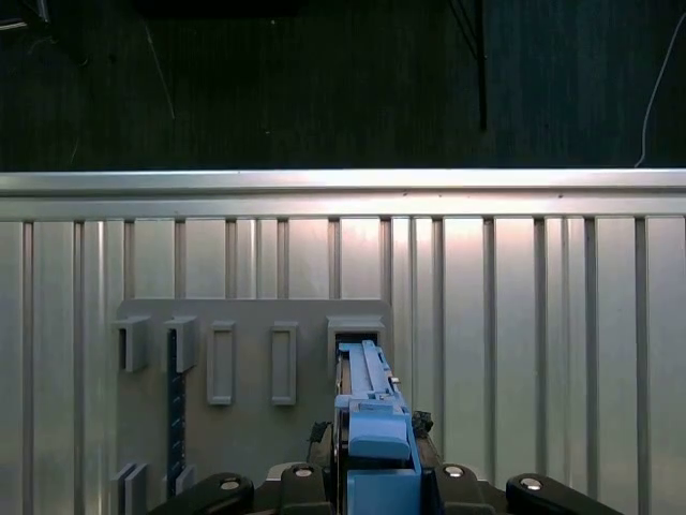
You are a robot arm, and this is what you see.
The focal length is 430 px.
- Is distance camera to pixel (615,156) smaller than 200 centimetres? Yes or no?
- Yes.
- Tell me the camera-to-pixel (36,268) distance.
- Roughly 32.3 centimetres.
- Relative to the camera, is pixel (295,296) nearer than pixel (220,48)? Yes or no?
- Yes.
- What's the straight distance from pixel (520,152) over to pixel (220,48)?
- Roughly 86.5 centimetres.
